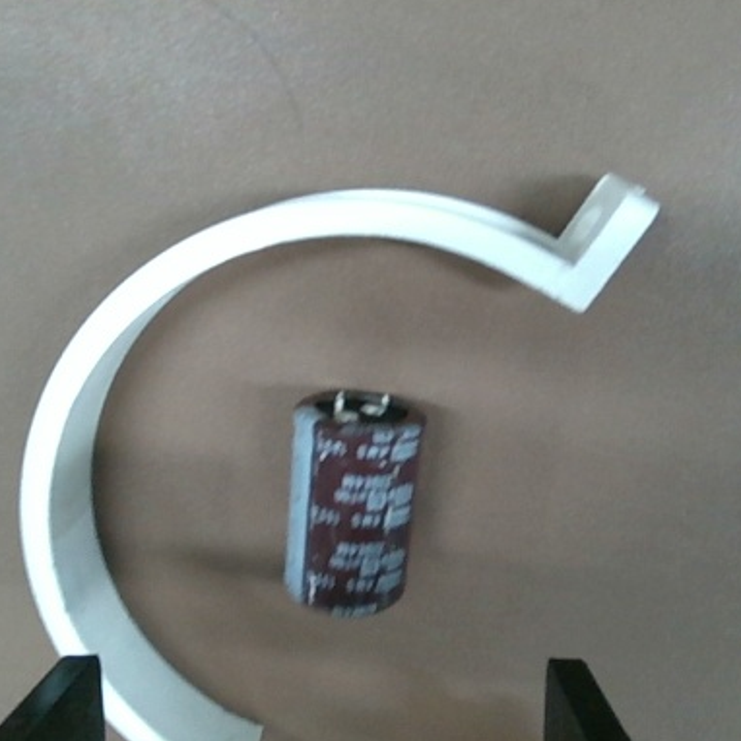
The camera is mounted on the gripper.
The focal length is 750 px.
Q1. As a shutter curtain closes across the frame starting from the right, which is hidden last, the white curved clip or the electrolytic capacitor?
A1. the white curved clip

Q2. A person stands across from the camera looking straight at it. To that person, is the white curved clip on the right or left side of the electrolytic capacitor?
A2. right

